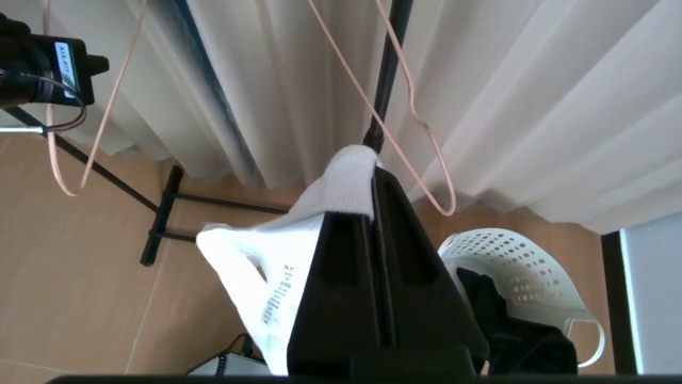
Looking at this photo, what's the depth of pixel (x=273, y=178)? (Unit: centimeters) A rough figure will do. Approx. 134 centimeters.
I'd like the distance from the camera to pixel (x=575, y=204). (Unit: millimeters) Approx. 1193 millimeters.
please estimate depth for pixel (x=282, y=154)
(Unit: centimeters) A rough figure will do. Approx. 121 centimeters.
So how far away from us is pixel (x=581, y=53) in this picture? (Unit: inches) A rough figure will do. Approx. 23 inches.
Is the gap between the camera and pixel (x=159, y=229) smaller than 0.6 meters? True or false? False.
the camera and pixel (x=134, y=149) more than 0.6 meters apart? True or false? True.
